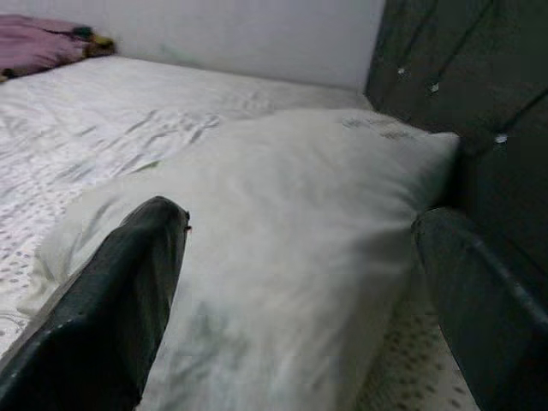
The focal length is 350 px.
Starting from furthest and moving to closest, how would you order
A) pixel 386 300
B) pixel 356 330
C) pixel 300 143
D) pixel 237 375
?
pixel 300 143 > pixel 386 300 > pixel 356 330 > pixel 237 375

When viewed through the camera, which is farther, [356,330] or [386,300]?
[386,300]

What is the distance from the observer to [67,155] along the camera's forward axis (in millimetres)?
665

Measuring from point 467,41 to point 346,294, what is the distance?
59.6 cm

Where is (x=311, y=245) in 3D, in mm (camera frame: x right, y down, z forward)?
(29, 33, 271)

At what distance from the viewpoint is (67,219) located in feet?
1.09

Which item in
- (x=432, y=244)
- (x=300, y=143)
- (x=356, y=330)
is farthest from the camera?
(x=300, y=143)

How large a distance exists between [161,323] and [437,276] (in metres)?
0.07

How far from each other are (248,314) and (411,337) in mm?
248

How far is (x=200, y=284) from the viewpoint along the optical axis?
23.3cm

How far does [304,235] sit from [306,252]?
0.060 ft

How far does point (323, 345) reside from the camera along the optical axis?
0.21 meters

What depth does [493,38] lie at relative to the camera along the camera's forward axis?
54.9 cm

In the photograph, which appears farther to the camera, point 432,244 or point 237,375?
point 237,375

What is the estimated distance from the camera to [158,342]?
0.276 feet

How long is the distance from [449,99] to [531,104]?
227mm

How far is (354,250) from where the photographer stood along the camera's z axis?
0.28 m

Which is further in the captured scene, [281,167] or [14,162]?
[14,162]

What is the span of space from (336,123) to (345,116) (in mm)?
43

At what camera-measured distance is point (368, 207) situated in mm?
321

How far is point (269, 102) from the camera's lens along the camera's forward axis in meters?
1.15

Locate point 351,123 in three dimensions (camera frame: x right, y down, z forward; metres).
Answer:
(0.106, -0.106, 0.476)

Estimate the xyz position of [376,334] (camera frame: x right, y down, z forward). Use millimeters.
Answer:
(76, 97, 258)
